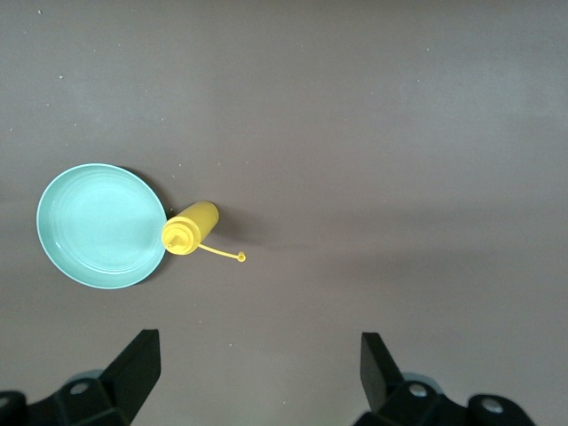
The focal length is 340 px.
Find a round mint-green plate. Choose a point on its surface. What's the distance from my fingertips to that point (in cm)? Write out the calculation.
Where the fingertips would meet: at (263, 339), depth ≈ 16.4 cm
Round mint-green plate: at (101, 219), depth ≈ 54.1 cm
Forward = object depth - fingertip depth = 54.1 - 16.4 = 37.7 cm
Right of the fingertips ≈ -28.2 cm
Down from the fingertips ≈ -5.2 cm
Total distance = √(forward² + right² + down²) = √(37.7² + (-28.2)² + (-5.2)²) = 47.4 cm
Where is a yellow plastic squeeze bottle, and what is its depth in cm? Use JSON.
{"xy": [184, 232], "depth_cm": 40.5}
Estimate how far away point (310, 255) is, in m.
0.569
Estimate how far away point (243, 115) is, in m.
0.521
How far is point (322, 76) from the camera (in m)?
0.514
